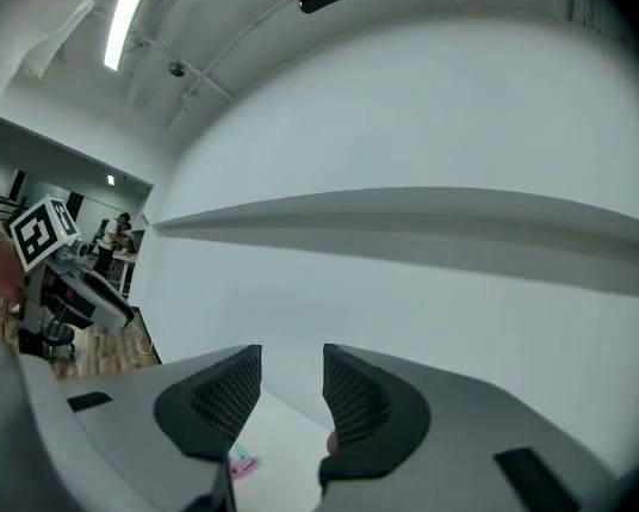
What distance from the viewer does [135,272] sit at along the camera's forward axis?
212.2cm

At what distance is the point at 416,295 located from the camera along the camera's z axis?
498 millimetres

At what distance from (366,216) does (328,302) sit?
330 millimetres

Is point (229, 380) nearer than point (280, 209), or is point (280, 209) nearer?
point (229, 380)

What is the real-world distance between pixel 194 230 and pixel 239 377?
1732mm

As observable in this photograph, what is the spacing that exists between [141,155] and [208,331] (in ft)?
10.588

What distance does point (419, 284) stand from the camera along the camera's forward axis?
50.3 cm

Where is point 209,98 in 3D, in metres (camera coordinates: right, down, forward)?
(-1.321, -2.032, 1.593)

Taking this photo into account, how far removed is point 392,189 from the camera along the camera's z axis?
1.492 ft

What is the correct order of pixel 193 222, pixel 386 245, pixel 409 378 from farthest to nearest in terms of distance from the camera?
pixel 193 222
pixel 386 245
pixel 409 378

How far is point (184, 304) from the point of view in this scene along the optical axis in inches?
46.35

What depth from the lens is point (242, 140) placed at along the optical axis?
3.327 ft

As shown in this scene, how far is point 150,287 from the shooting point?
1.910 m

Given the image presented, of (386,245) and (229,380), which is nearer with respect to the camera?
(229,380)

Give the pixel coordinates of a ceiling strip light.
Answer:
[124,19]

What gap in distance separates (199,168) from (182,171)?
0.824m

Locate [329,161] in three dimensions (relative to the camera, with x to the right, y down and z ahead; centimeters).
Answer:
(4.1, -32.0, 57.9)

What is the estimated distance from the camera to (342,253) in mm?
647
